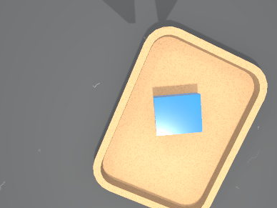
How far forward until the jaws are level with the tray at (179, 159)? about 239 millimetres
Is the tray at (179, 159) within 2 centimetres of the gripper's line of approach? nope
